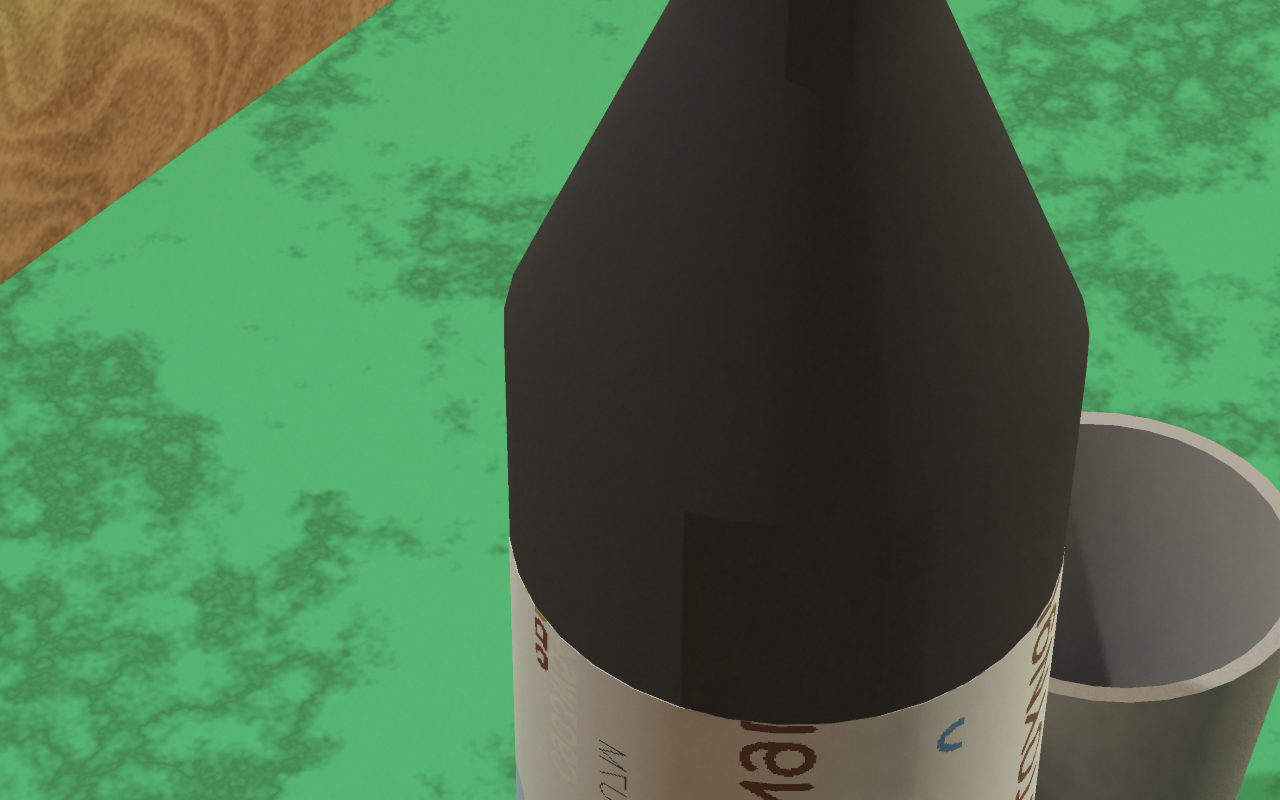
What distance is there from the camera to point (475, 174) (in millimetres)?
770

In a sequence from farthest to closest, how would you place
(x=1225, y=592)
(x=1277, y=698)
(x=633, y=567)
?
1. (x=1277, y=698)
2. (x=1225, y=592)
3. (x=633, y=567)

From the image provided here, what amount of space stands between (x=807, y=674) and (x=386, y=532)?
0.255 m

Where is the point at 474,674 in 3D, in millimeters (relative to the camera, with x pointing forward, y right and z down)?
(659, -31, 52)

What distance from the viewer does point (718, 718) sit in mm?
450

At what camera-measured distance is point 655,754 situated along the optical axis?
0.459 metres

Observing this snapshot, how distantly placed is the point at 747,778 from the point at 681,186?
86mm

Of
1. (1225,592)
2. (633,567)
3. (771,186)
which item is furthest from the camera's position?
(1225,592)

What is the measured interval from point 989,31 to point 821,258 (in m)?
0.407

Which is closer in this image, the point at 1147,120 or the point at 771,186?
the point at 771,186

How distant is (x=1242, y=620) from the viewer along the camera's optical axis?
0.580 metres

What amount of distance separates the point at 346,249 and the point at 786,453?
1.120 ft

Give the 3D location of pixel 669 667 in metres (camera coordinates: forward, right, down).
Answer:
(0.447, 0.004, 0.034)

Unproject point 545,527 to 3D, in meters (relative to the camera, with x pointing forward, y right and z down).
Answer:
(0.450, -0.012, 0.016)

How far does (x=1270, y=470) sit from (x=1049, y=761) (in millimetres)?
170

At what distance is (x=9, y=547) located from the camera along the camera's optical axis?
0.683 metres

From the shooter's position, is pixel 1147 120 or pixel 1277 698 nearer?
pixel 1277 698

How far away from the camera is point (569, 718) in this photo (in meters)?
0.469

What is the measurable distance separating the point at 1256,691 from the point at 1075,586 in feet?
0.194

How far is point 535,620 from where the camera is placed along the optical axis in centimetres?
46.6

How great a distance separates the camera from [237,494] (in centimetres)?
69.5

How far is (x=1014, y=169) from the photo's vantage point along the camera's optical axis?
0.432m

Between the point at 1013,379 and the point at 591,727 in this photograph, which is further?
the point at 591,727
